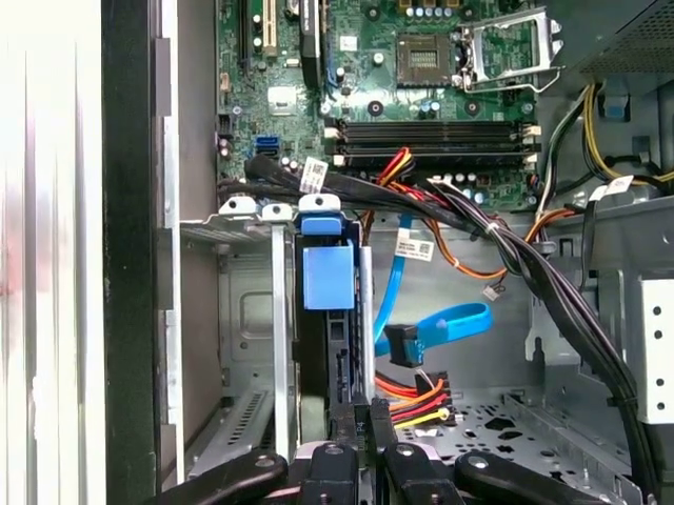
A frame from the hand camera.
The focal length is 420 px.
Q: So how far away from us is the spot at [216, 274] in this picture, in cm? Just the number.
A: 31.9
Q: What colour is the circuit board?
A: The circuit board is green.
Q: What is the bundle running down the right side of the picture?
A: It is a bundle of black cables.
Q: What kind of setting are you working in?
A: I'm working over the inside of an open desktop computer case.
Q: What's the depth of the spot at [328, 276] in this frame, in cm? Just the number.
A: 17.4
